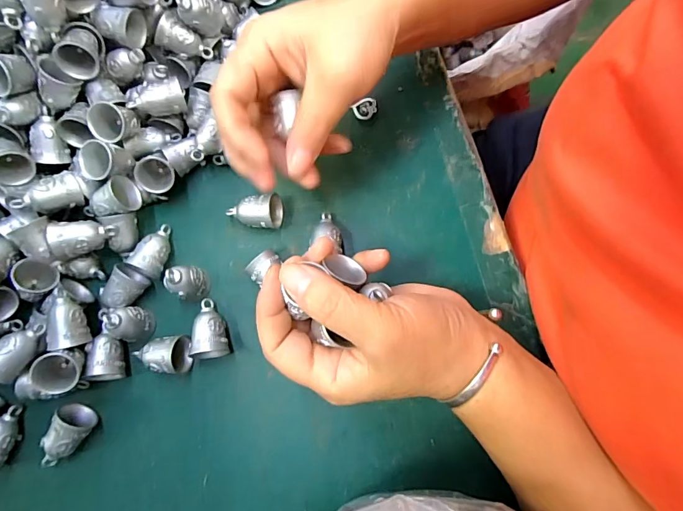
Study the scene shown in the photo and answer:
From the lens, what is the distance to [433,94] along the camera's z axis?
0.314m

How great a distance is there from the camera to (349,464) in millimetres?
256

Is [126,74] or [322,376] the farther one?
[126,74]

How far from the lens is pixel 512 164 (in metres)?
0.370

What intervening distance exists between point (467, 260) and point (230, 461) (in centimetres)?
20.1

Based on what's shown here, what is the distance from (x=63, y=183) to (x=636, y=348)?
0.327 metres

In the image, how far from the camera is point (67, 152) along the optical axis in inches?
11.34

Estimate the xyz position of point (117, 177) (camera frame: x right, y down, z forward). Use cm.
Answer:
(-14.9, -5.2, 27.3)

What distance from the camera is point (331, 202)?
29.6 cm

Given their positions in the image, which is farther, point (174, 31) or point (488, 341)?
point (174, 31)

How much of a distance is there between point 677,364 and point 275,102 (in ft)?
0.717

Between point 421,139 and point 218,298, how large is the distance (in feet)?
0.609

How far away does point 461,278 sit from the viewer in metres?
0.274

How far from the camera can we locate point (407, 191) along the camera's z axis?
293 millimetres

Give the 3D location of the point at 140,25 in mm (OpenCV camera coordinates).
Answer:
(-138, -158, 283)

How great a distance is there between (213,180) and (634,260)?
0.259 metres

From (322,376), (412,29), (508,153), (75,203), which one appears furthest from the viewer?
(508,153)

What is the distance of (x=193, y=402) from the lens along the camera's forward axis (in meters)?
0.267

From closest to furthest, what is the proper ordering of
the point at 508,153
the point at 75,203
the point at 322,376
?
the point at 322,376 → the point at 75,203 → the point at 508,153

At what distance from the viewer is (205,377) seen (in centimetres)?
27.0

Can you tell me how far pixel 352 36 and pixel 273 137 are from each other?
0.074 meters

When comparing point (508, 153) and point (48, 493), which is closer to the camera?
point (48, 493)

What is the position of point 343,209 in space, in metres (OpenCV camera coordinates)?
(0.001, -0.033, 0.294)
